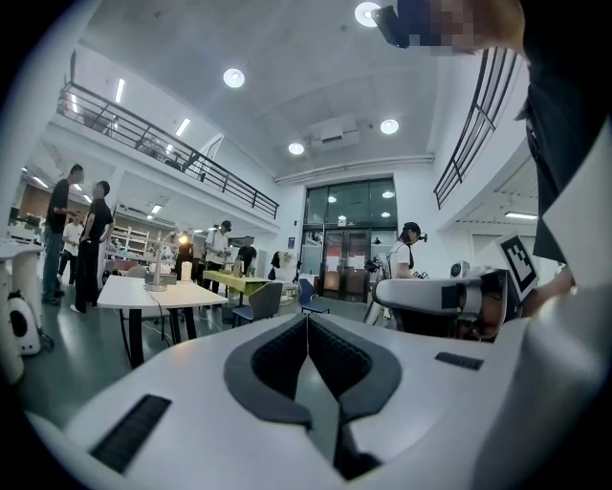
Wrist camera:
[request] Depth difference? point (421, 172) vs. the glowing lamp at (183, 240). I need it in centimetres.
[reply] Estimated 297 centimeters.
[request] Compute the depth of point (232, 222) in camera coordinates. I need it in centimetres.
[reply] The camera is 477 centimeters from point (232, 222).
[request] Between the glowing lamp at (183, 240) and point (345, 205), what's the distance (centimetres)?
[reply] Close to 507 centimeters.
[request] Distance of point (336, 155) from the lens (centimetres)?
[reply] Approximately 480 centimeters.
[request] Which of point (294, 277) and point (230, 208) is the camera farther from?
[reply] The farther one is point (294, 277).
[request] In this picture, how far from the camera is point (345, 205) (centimetres)?
[reply] About 512 centimeters.
[request] please estimate depth for point (294, 167)
I need it in centimetres.
[reply] Depth: 573 centimeters.
[request] In the actual world, point (232, 222) is how far from point (336, 155) (centimetres)?
[reply] The distance is about 446 centimeters.
